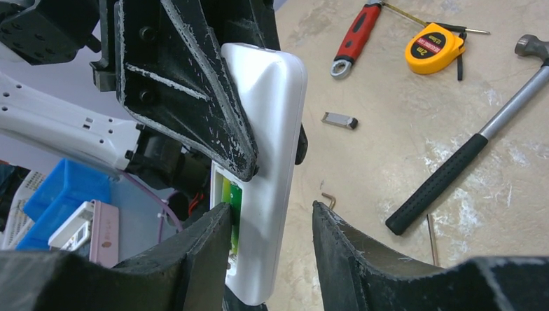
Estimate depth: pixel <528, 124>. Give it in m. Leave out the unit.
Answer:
0.283
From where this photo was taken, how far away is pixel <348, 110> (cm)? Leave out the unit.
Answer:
42.4
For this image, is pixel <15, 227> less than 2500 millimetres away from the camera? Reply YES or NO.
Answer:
YES
